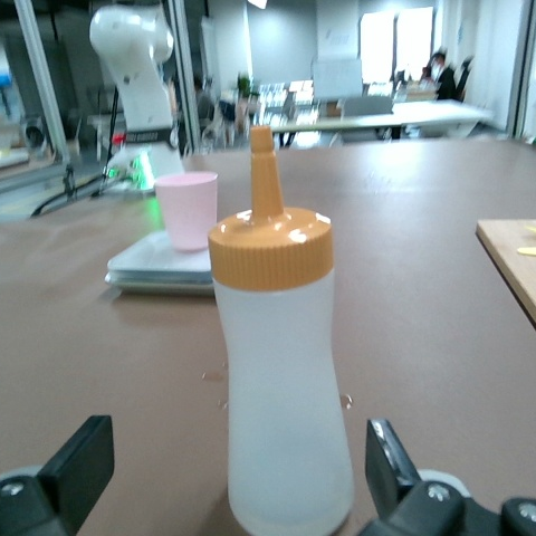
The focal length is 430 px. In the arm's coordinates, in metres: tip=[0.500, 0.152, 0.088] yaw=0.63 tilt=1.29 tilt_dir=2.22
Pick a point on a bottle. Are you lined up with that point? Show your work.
Bottle: at (277, 379)
Spot straight below the gripper: below the image
Gap right in the image ≈ 0.015 m
Gap up in the image ≈ 0.022 m
Image right, in the arm's axes = (cos(yaw), sin(yaw)) = (cos(0.63), sin(0.63)) = (0.808, 0.589)
Image up, in the arm's axes = (-sin(yaw), cos(yaw)) = (-0.589, 0.808)
Move = gap right * image right + gap up * image up = 0.015 * (0.808, 0.589) + 0.022 * (-0.589, 0.808) = (-0.001, 0.027) m
Goal = tip + move = (0.500, 0.152) + (-0.001, 0.027) = (0.499, 0.179) m
Length of the move = sqrt((-0.001)^2 + 0.027^2) = 0.027 m
Lined up (within 0.02 m)? 0.027 >= 0.02, so no
